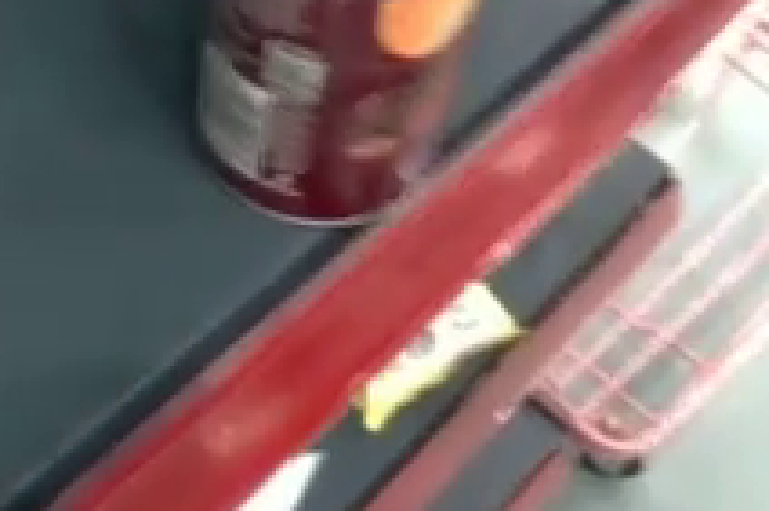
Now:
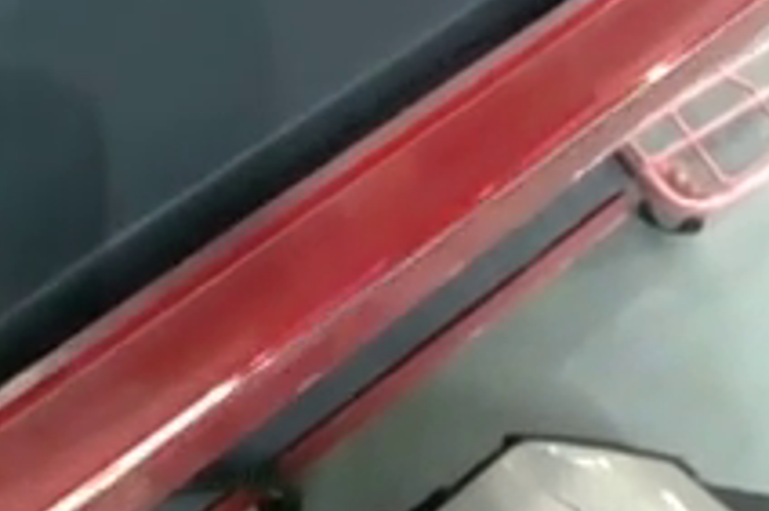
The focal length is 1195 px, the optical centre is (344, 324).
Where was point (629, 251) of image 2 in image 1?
[581, 503]
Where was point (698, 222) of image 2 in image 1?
[638, 464]
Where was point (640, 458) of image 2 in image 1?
out of view
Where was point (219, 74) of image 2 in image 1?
[68, 362]
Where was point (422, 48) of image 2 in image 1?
[229, 317]
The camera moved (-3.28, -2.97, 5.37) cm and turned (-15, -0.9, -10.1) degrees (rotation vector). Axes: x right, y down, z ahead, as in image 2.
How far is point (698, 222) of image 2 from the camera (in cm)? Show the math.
In image 1: (638, 464)
Lens distortion: small
Corrected for the turn = (638, 464) rotated by (15, 0.9, 10.1) degrees = (656, 202)
Disparity in x = 656 − 698 = -42 px
Pixels from centre = 656 − 344 = 312 px
Depth = (focal length × move right − pixels from centre × move ahead) ÷ disparity = (1195 × (-3.28) − 312 × 5.37) ÷ (-42) = (-3919.6 − 1675.44) ÷ (-42) = -5595.04 ÷ (-42) = 133.2 cm
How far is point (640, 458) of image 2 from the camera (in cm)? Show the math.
In image 1: out of view, so can't triangulate
Depth by eye ≈ 102.6 cm
